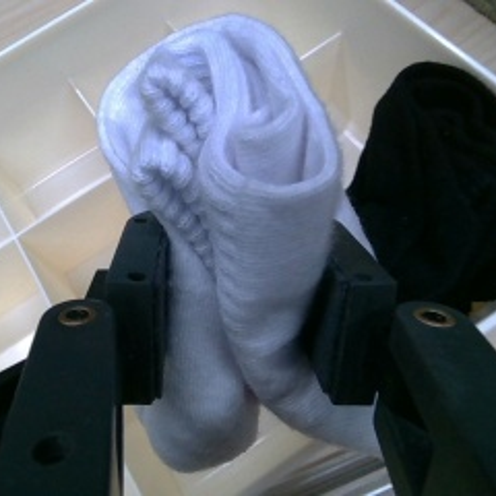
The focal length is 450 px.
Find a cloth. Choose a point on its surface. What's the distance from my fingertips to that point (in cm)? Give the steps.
Where the fingertips would meet: pixel (241, 273), depth ≈ 11.2 cm
Cloth: pixel (443, 197), depth ≈ 13.2 cm
Ahead = object depth - fingertip depth = 13.2 - 11.2 = 2.0 cm
Right of the fingertips ≈ 6.2 cm
Down from the fingertips ≈ -2.1 cm
Straight-line distance = √(ahead² + right² + down²) = √(2.0² + 6.2² + (-2.1)²) = 6.8 cm
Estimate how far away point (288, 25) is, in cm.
23.1
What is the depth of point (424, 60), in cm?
15.2
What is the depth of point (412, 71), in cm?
15.0
